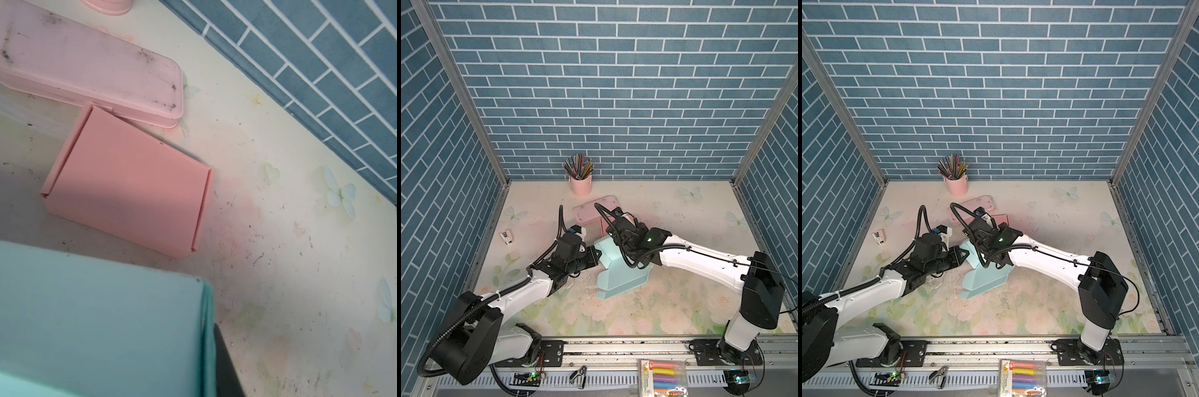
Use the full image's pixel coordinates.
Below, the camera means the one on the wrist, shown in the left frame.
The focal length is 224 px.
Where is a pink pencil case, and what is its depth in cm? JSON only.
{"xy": [85, 69], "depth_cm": 25.0}
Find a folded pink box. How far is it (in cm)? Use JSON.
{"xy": [126, 192], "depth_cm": 22.3}
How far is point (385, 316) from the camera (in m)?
0.44
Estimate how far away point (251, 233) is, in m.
0.34
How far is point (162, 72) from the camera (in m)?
0.30
